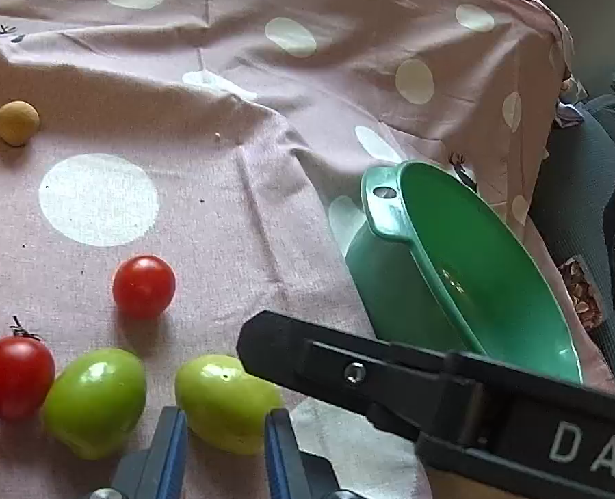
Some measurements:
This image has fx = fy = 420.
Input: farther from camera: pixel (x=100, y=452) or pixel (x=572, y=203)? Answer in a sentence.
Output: Seen from the camera, of pixel (x=100, y=452) and pixel (x=572, y=203) the further one is pixel (x=572, y=203).
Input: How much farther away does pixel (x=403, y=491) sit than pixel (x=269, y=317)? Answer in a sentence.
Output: The additional distance from the camera to pixel (x=403, y=491), beyond pixel (x=269, y=317), is 4.8 cm.
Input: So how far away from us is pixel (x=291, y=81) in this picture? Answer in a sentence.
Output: From where the picture was taken, pixel (x=291, y=81) is about 44.3 cm away.
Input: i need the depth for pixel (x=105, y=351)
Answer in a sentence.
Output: The distance from the camera to pixel (x=105, y=351) is 13.2 cm.
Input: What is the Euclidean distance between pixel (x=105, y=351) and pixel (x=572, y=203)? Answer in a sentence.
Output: Pixel (x=105, y=351) and pixel (x=572, y=203) are 83.0 cm apart.
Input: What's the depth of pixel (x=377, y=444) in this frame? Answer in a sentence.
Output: The distance between the lens and pixel (x=377, y=444) is 17.5 cm.
